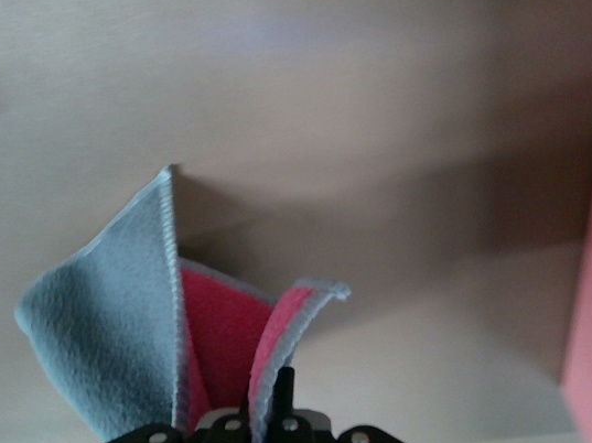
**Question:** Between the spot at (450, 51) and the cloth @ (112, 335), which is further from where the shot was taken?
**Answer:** The cloth @ (112, 335)

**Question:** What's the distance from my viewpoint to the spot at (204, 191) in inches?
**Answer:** ~8.2 inches

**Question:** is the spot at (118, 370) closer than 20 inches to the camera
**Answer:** Yes

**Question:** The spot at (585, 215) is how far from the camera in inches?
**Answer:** ~8.2 inches

